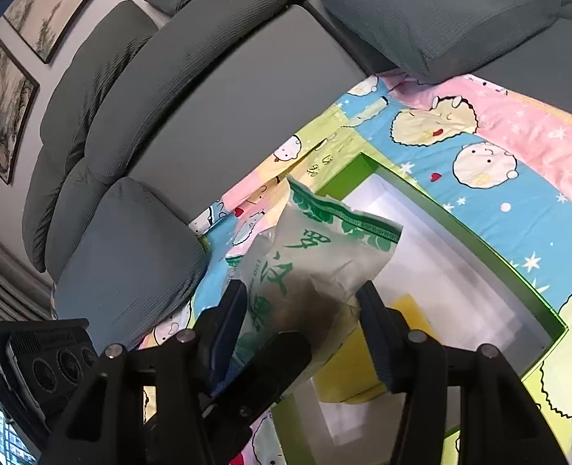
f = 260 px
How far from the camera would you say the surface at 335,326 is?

10.2 centimeters

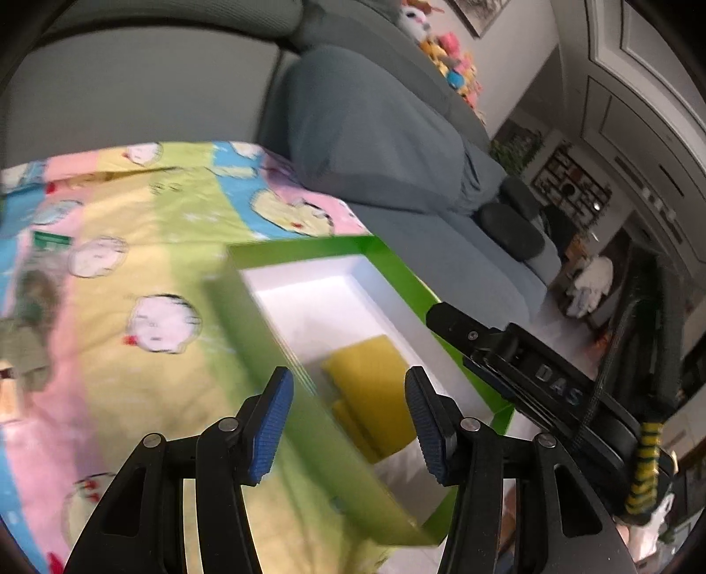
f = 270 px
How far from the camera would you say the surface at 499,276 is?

79.7 centimeters

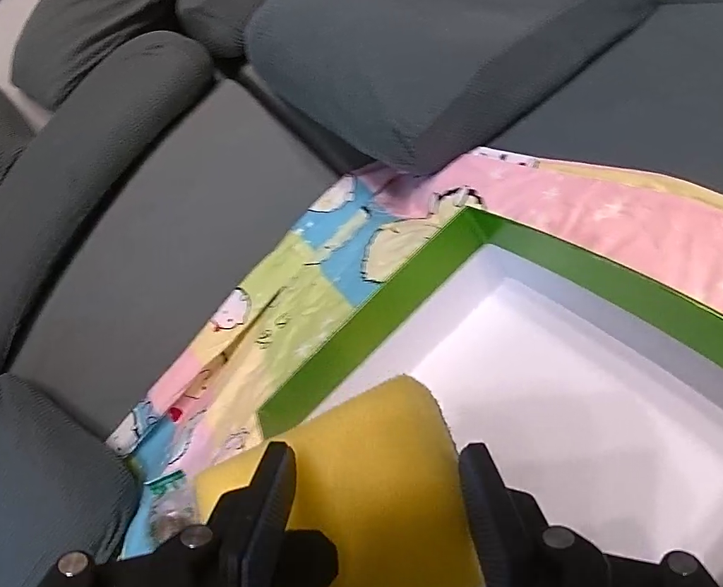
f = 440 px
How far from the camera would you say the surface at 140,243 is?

61.8 centimeters

